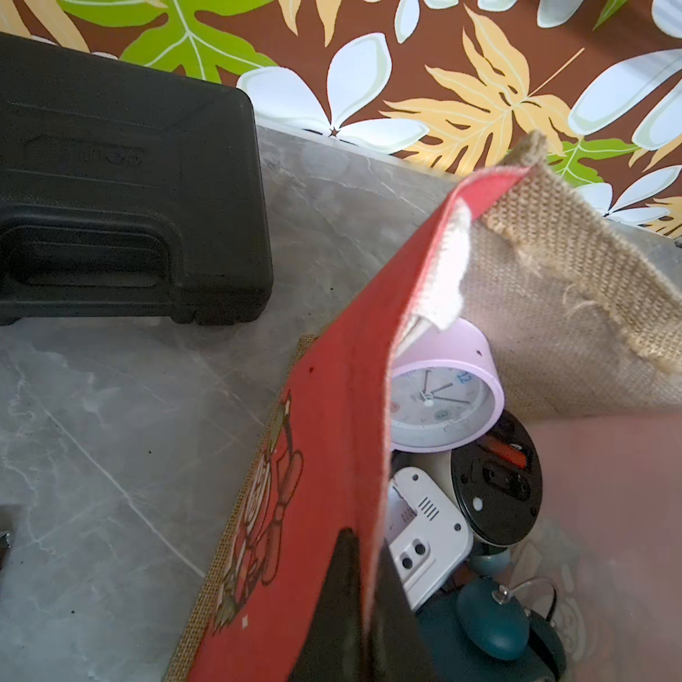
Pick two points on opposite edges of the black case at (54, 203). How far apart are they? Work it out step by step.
Actual size: about 18.6 cm
Endpoints: (27, 316), (90, 55)
Size in the image = sqrt((90 - 27)^2 + (316 - 55)^2) = 268 px
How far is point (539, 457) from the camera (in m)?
0.274
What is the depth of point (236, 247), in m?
0.276
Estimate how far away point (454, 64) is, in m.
0.409
